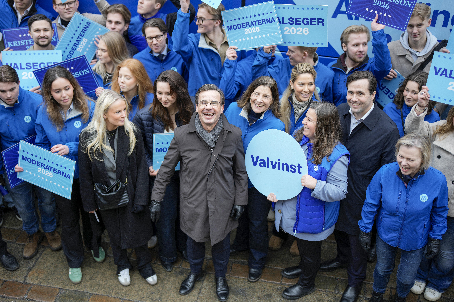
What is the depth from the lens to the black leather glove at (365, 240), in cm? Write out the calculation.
Edges: (368, 232), (366, 252)
Physical size parallel to the image plane ~ 14.0 cm
Apparent size = sqrt((368 - 366)**2 + (252 - 232)**2) = 20 px
Focal length ~ 630 px
Distance = focal length * physical size / apparent size = 630 * 14.0 / 20 = 441.0 cm
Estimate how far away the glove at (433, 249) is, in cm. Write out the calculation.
Edges: (432, 238), (429, 259)
Physical size parallel to the image plane ~ 14.7 cm
Apparent size = sqrt((432 - 429)**2 + (259 - 238)**2) = 21 px
Distance = focal length * physical size / apparent size = 630 * 14.7 / 21 = 441.0 cm
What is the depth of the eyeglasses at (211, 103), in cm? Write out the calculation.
Edges: (197, 103), (221, 104)
Physical size parallel to the image plane ~ 14.3 cm
Apparent size = sqrt((221 - 197)**2 + (104 - 103)**2) = 24 px
Distance = focal length * physical size / apparent size = 630 * 14.3 / 24 = 375.4 cm
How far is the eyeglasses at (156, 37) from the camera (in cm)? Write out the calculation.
Edges: (146, 40), (162, 37)
Physical size parallel to the image plane ~ 12.1 cm
Apparent size = sqrt((162 - 146)**2 + (40 - 37)**2) = 16 px
Distance = focal length * physical size / apparent size = 630 * 12.1 / 16 = 476.4 cm
